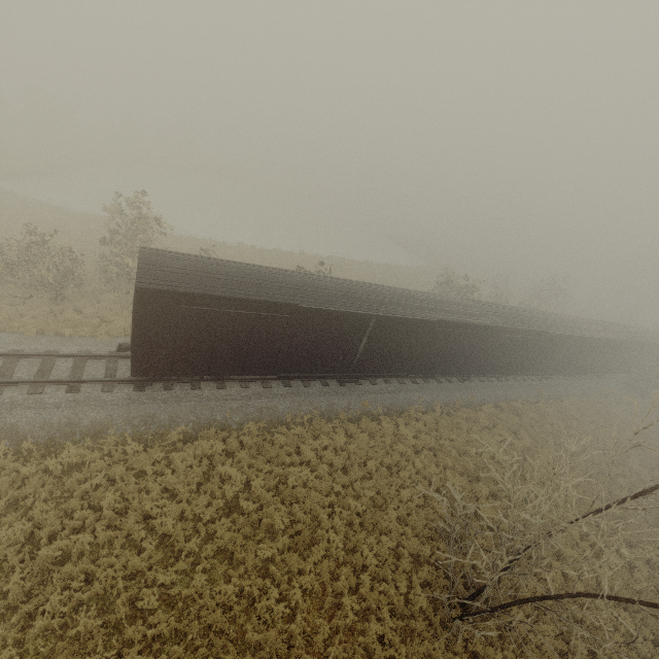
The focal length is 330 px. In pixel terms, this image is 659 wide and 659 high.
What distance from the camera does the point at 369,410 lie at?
16.8 metres

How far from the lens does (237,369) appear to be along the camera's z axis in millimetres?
13531

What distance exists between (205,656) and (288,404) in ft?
28.2

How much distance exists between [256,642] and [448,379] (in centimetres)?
1715

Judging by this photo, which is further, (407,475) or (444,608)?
(407,475)

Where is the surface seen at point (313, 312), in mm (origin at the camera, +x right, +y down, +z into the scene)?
(-650, -692, 13414)

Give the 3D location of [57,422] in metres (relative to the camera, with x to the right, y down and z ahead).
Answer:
(-9.02, 3.09, 10.91)

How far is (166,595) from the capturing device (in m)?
8.48

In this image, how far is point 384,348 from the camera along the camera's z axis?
1627 centimetres

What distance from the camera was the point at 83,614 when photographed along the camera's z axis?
7.38 meters

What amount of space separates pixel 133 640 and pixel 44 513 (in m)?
4.07

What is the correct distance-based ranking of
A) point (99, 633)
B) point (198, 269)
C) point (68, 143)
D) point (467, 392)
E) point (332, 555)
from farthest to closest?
point (68, 143) > point (467, 392) > point (198, 269) > point (332, 555) > point (99, 633)

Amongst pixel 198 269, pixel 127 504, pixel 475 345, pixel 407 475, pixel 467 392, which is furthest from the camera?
pixel 467 392

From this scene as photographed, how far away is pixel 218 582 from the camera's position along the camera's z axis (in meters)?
9.02

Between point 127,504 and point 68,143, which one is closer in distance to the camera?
point 127,504

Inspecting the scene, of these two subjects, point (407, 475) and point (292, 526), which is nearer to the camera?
point (292, 526)

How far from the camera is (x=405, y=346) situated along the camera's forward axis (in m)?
16.8

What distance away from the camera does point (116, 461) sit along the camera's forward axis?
11.0m

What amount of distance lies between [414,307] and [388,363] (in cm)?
318
